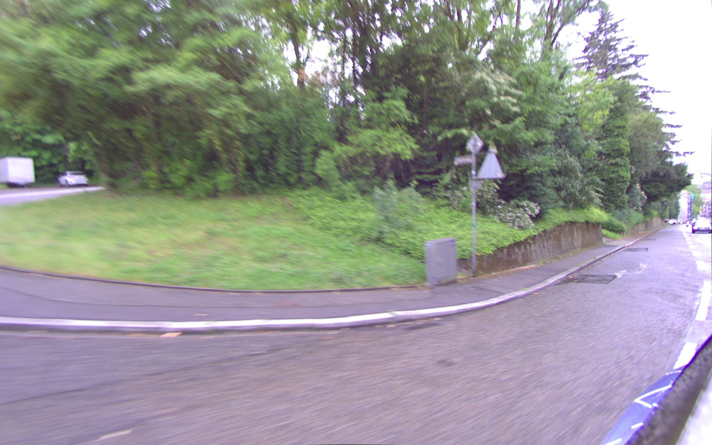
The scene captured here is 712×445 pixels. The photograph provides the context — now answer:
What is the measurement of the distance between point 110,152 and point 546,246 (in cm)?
1640

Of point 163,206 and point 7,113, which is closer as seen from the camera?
point 163,206

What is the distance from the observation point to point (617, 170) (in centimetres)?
3331

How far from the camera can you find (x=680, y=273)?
34.9 feet

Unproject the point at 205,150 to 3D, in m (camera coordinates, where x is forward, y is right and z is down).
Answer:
(12.10, -4.81, -2.15)

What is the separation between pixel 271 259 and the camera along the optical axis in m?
7.98

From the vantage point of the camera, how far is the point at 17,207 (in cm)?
1069

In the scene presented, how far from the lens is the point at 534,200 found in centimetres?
1430

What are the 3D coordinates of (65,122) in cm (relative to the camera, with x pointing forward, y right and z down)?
(1257, -977, -315)

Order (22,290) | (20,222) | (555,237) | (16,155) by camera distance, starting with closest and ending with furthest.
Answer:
(22,290) → (20,222) → (555,237) → (16,155)

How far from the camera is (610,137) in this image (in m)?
33.5

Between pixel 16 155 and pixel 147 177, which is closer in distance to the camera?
pixel 147 177

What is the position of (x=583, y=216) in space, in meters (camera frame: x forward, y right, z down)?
(18.20, 11.48, -0.10)

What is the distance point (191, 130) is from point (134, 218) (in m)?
4.21

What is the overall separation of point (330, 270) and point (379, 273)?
43.8 inches

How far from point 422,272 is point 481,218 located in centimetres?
442

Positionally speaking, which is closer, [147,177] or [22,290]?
[22,290]

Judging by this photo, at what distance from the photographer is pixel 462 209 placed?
1276 centimetres

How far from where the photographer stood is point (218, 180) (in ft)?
36.8

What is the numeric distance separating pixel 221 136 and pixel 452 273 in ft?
27.0

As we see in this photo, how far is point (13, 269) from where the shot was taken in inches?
262

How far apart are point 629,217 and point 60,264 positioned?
4398 centimetres

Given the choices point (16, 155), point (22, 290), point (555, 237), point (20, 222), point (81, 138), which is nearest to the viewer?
point (22, 290)
